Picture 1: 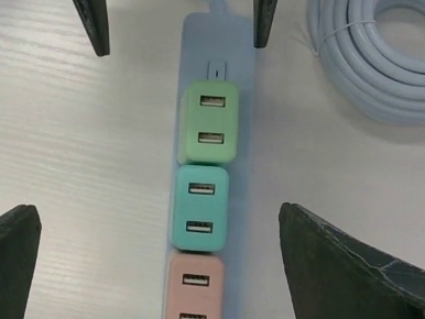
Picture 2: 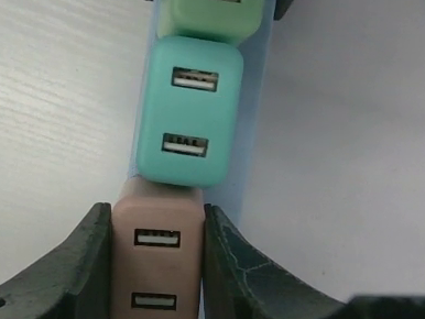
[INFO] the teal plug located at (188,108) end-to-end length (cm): 3.9
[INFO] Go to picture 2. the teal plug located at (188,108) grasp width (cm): 2.6
